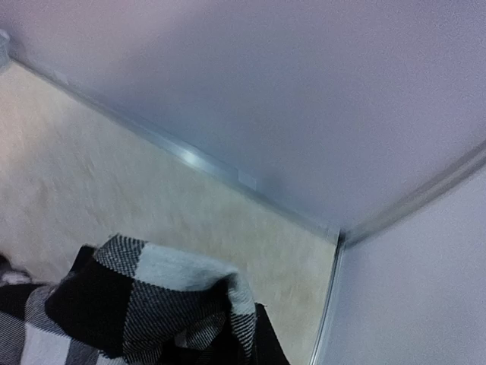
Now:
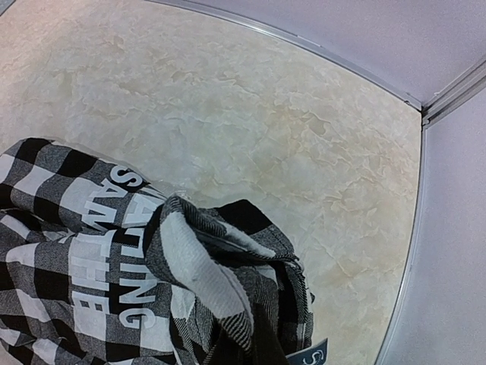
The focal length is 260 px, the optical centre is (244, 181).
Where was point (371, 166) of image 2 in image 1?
[282, 296]
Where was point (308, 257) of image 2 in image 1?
hidden
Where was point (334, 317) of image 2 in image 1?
out of view
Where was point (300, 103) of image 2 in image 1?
[230, 247]
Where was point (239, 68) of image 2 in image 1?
[186, 212]
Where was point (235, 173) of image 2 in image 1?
hidden
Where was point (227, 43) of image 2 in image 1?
[179, 185]
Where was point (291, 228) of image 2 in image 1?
hidden
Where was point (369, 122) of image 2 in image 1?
[285, 260]
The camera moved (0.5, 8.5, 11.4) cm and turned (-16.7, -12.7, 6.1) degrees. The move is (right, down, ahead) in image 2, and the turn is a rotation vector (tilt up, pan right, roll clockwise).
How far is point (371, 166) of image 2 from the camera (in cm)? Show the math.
In image 1: (282, 296)
Lens distortion: too large to triangulate
Estimated depth ≈ 32.8 cm
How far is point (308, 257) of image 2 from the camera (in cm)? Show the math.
In image 1: hidden, so can't triangulate
Estimated depth ≈ 28.2 cm
